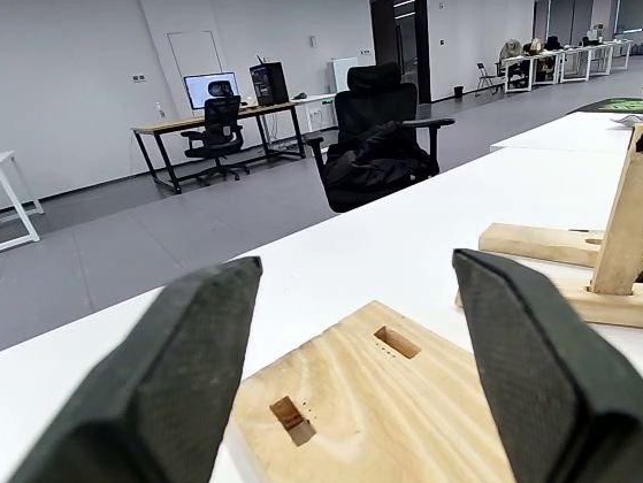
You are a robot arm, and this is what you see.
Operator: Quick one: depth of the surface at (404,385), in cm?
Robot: approx. 20.9 centimetres
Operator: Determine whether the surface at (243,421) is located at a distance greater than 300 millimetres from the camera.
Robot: no
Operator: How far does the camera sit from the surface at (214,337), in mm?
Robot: approx. 72 millimetres
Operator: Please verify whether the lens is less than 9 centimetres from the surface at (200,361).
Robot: yes
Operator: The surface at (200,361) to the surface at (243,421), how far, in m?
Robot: approx. 0.166 metres
